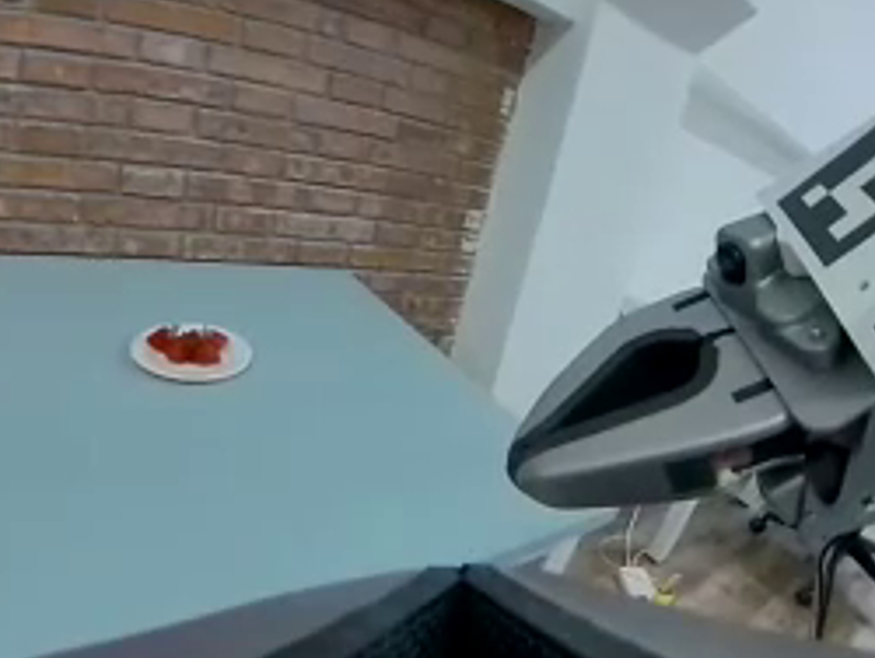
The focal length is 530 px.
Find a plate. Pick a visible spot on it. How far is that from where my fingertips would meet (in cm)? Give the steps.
Where the fingertips would meet: at (494, 564), depth: about 11.0 cm
Plate: at (148, 358), depth: about 59.1 cm
Ahead = object depth - fingertip depth = 59.1 - 11.0 = 48.1 cm
Right of the fingertips: about -38.5 cm
Down from the fingertips: about -0.8 cm
Distance = sqrt(ahead^2 + right^2 + down^2) = sqrt(48.1^2 + (-38.5)^2 + (-0.8)^2) = 61.6 cm
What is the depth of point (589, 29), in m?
1.060
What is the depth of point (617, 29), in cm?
109.4
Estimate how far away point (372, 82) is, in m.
1.031
